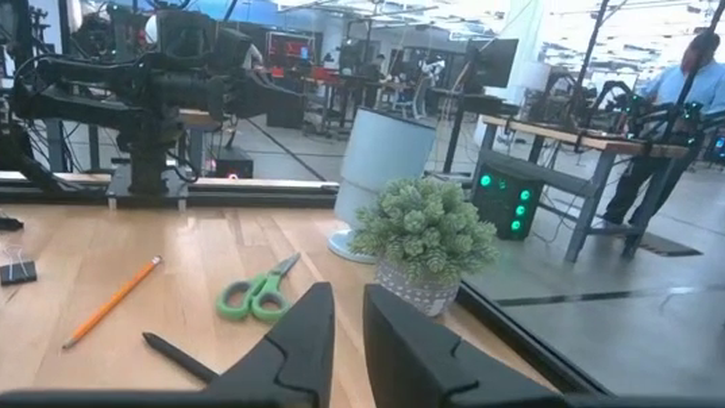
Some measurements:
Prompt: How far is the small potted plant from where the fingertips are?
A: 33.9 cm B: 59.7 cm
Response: A

